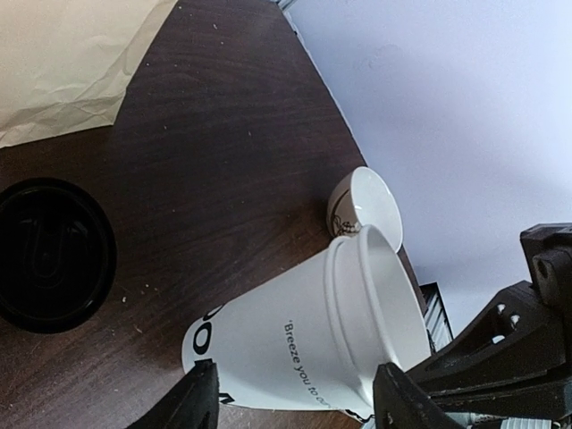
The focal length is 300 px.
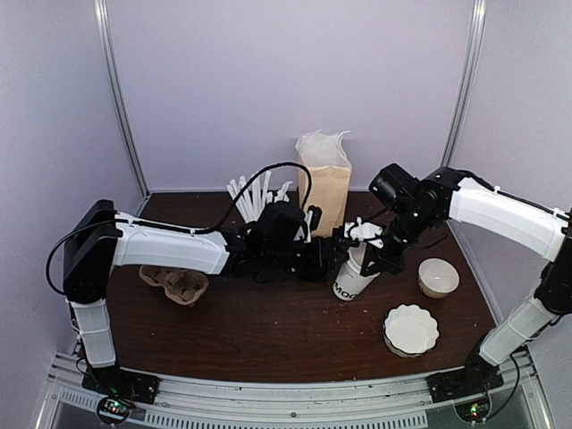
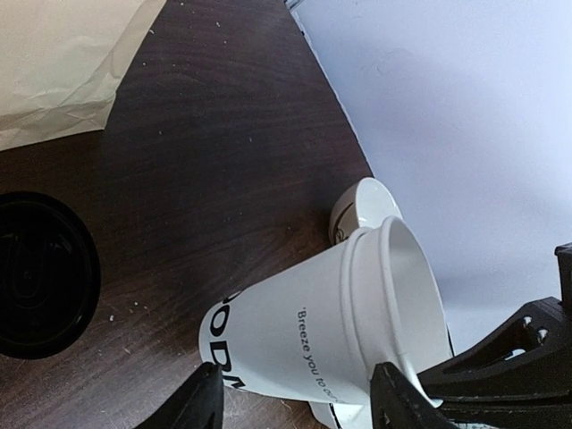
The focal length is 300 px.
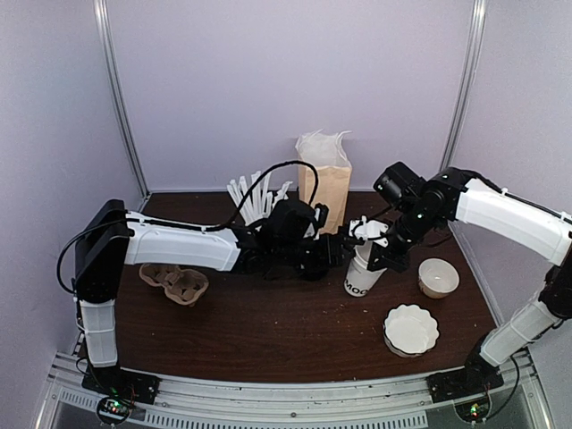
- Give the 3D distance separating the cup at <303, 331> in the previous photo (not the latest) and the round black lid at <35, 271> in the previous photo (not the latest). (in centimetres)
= 15.2
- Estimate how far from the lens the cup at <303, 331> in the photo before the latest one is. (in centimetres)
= 11.2
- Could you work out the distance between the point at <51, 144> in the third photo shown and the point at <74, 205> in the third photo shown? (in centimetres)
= 5.4
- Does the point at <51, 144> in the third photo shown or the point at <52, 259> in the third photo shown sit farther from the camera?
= point at <51, 144> in the third photo shown
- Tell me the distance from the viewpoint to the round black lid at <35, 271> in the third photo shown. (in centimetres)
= 12.7
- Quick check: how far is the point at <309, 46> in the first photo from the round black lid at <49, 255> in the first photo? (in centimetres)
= 61.4
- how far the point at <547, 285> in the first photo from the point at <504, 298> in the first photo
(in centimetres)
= 3.9
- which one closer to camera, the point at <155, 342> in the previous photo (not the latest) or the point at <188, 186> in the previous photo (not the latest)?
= point at <155, 342> in the previous photo (not the latest)
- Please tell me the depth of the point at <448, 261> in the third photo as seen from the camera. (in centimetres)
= 53.2
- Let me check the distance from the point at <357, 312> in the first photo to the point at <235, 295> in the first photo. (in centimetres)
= 18.2
